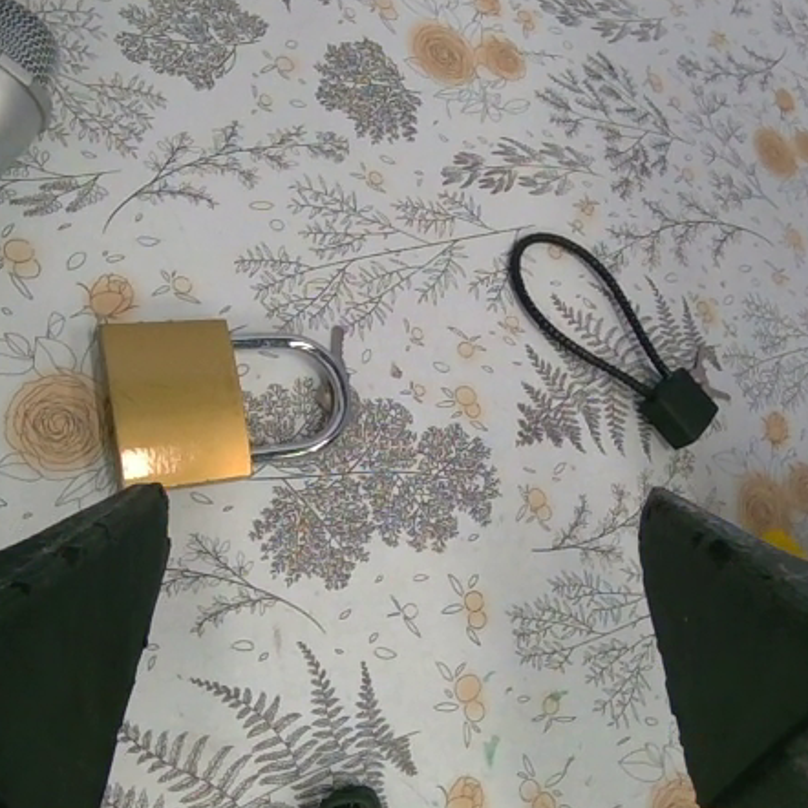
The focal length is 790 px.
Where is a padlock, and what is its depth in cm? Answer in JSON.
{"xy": [169, 359], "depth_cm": 30.4}
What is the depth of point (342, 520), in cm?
33.4
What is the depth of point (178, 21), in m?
0.370
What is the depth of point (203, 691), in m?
0.292
